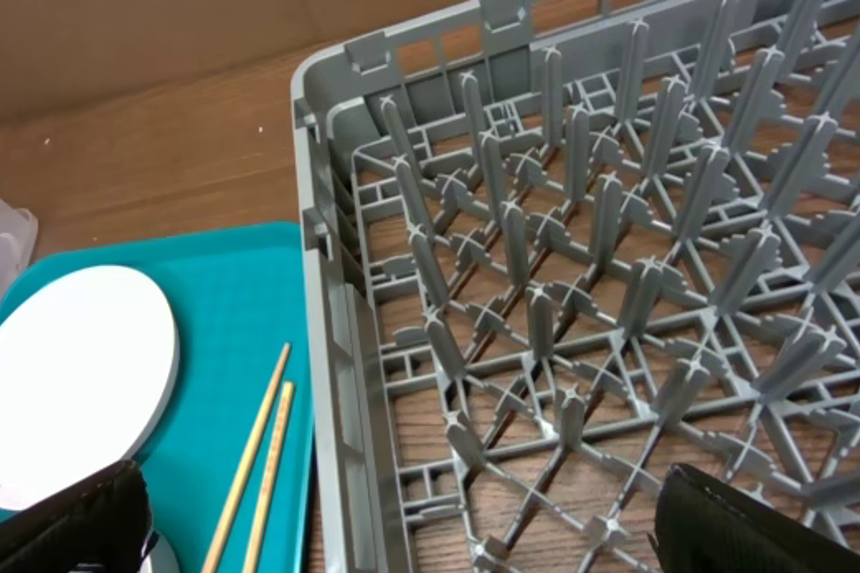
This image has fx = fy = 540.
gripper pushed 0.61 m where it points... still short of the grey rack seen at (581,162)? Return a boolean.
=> False
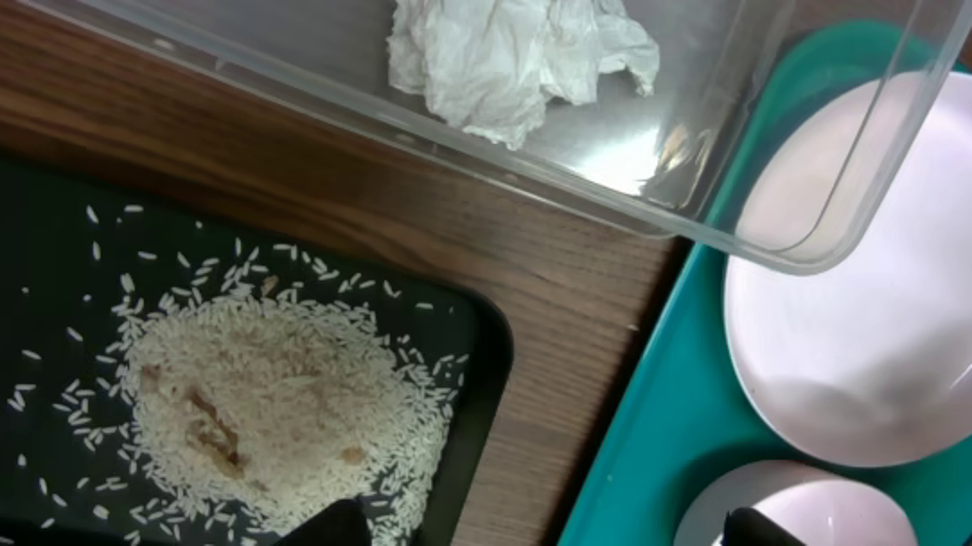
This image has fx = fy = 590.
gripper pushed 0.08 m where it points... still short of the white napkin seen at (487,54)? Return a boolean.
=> True
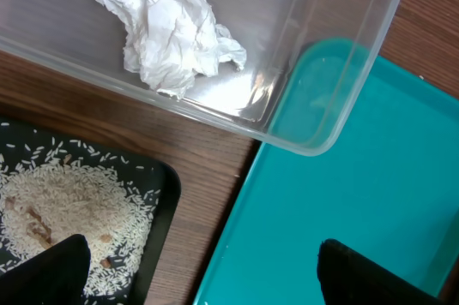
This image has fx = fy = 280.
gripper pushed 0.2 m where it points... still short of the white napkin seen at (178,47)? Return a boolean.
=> False
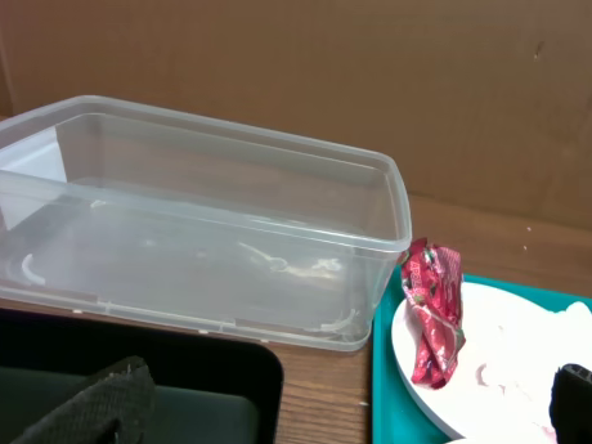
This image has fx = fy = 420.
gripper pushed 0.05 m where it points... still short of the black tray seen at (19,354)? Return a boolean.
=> True
